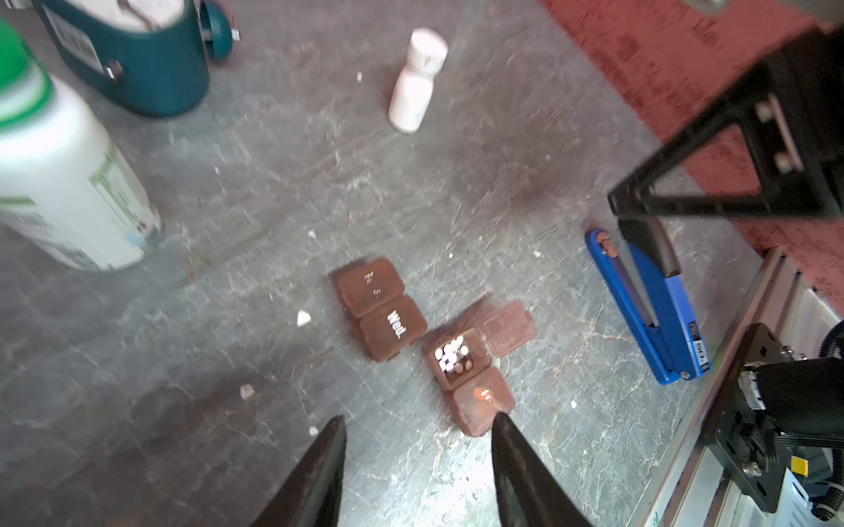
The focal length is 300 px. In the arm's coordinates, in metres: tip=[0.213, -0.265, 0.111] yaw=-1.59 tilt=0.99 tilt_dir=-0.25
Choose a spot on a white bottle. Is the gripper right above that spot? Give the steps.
White bottle: at (429, 48)
Where the gripper would land: (360, 432)
Offset right in the picture ≈ 0.022 m
Offset up in the picture ≈ 0.254 m
Picture right, in the arm's axes = (cos(yaw), sin(yaw)) = (cos(-1.59), sin(-1.59)) = (-0.019, -1.000)
Picture up, in the arm's axes = (-sin(yaw), cos(yaw)) = (1.000, -0.019)
Move = offset right * picture right + offset up * picture up = 0.022 * (-0.019, -1.000) + 0.254 * (1.000, -0.019) = (0.254, -0.027) m
Goal = tip + move = (0.213, -0.265) + (0.254, -0.027) = (0.467, -0.292) m
Distance to move = sqrt(0.254^2 + (-0.027)^2) = 0.255 m
Lined up (within 0.02 m)? 0.255 >= 0.02, so no
